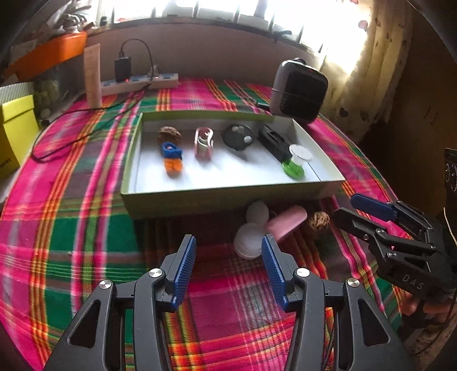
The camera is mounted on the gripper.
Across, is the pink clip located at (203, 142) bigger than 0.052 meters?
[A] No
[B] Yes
A
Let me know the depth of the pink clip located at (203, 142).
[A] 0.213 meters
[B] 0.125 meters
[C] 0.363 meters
A
